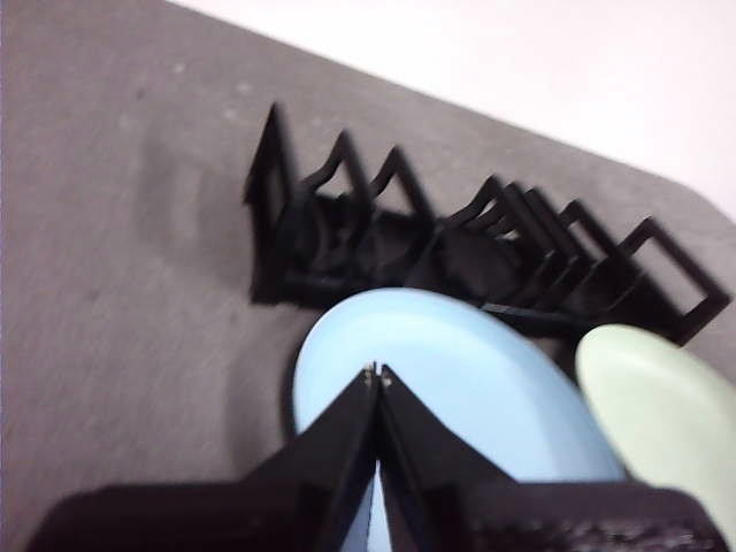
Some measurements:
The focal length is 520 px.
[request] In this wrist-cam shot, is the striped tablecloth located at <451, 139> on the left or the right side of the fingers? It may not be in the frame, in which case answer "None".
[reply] None
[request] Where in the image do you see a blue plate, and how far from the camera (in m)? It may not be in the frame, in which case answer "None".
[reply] <460, 380>, 0.345 m
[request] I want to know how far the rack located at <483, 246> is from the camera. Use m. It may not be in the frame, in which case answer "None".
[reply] 0.440 m or so.
